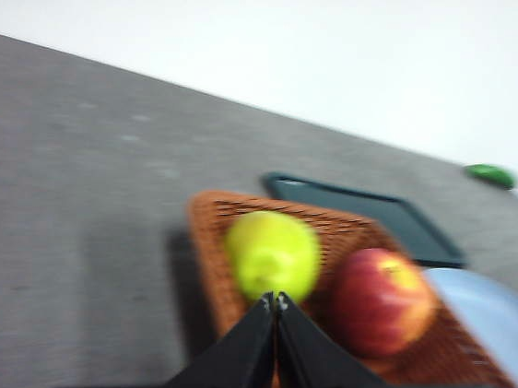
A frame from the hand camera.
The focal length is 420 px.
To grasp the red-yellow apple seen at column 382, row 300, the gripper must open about 7.0 cm.
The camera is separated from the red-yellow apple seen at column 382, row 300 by 27.9 cm.
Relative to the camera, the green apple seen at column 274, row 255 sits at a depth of 26.4 cm.
